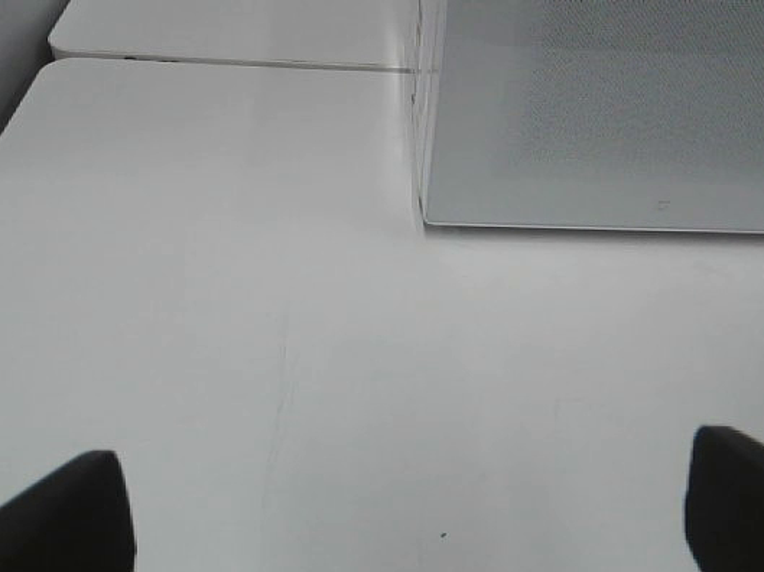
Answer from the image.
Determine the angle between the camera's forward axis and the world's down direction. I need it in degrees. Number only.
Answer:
45
